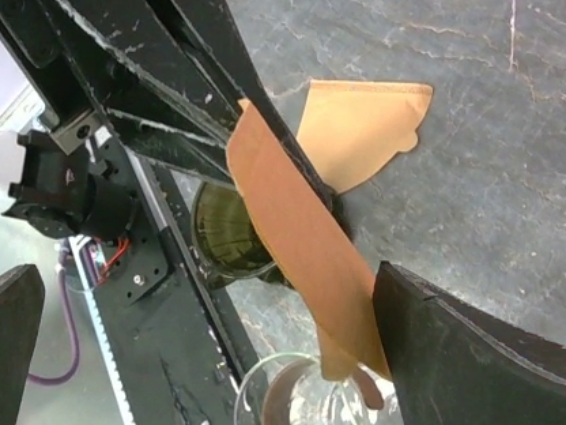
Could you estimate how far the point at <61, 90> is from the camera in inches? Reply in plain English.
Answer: About 7.9in.
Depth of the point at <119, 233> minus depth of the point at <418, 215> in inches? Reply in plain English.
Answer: Estimated 5.1in.
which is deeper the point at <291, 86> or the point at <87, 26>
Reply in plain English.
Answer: The point at <291, 86>, it's more distant.
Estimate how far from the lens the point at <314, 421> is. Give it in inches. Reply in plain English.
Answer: Looks like 14.4in.
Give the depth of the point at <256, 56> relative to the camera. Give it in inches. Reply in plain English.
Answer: Estimated at 23.2in.
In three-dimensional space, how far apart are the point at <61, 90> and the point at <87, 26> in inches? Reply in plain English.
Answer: approx 2.3in
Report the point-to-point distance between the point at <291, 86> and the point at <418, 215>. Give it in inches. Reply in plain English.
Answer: Around 7.2in, point to point.
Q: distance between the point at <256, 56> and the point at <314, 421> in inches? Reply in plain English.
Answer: They're about 14.4in apart.
